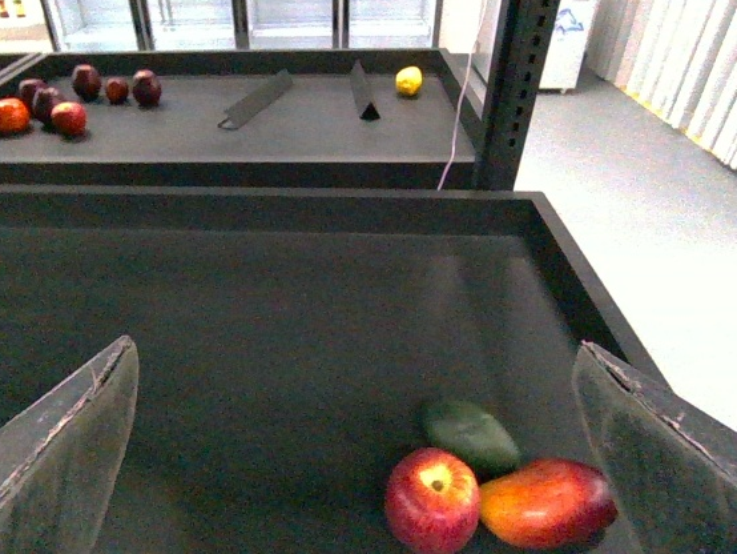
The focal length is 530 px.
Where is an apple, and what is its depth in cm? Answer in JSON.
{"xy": [431, 501], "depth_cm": 42.4}
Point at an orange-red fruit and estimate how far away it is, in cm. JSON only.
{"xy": [547, 501], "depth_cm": 43.5}
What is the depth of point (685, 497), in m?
0.074
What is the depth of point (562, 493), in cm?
43.8
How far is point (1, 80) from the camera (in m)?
1.368
